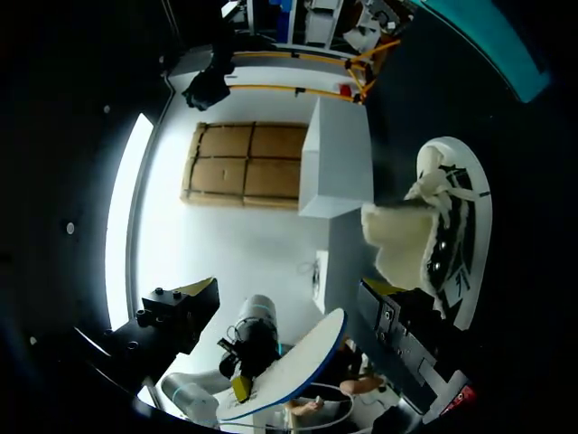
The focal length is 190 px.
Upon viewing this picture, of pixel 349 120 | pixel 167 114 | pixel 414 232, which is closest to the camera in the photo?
pixel 414 232

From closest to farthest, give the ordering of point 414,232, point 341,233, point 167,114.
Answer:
point 414,232 < point 341,233 < point 167,114

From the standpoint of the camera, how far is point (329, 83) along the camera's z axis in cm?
177.7

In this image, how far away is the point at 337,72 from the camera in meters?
1.62

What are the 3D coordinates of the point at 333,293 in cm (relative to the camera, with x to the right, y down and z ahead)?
(16.1, 29.0, 65.2)

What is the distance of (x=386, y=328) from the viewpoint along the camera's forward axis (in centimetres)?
7.1

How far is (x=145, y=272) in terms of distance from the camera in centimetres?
145.4

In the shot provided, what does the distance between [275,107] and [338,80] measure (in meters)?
0.80

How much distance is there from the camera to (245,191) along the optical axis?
1.54 metres

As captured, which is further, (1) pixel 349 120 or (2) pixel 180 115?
(2) pixel 180 115

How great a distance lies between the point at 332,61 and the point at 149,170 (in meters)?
2.24

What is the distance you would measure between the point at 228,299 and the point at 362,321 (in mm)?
1374

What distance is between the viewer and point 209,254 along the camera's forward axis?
153.1cm

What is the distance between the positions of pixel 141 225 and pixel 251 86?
5.498ft

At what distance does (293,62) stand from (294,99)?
45.0 cm

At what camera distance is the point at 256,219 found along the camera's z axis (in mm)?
1601

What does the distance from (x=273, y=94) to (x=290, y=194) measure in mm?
1180

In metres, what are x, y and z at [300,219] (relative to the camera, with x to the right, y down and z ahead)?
(0.087, 0.041, 1.615)

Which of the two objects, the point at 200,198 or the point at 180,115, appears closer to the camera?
the point at 200,198

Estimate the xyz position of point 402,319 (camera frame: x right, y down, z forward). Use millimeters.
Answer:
(47, 44, 61)

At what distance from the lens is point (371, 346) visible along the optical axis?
32.0 centimetres

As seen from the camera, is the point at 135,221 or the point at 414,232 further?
the point at 135,221

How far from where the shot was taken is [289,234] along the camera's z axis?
62.81 inches
